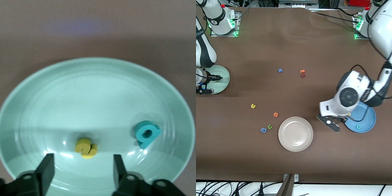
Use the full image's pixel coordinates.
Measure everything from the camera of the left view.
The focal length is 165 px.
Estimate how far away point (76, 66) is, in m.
0.13
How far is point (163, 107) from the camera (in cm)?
16.3
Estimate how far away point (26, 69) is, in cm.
15.5
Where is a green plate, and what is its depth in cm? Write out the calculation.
Pixel: (94, 93)
Edge pixels: (0, 160), (184, 99)
Apparent size = √((184 - 0)² + (160 - 99)²) = 194 px
Physical size ≈ 19.0 cm
Depth = focal length · physical size / apparent size = 165 · 19.0 / 194 = 16.2 cm
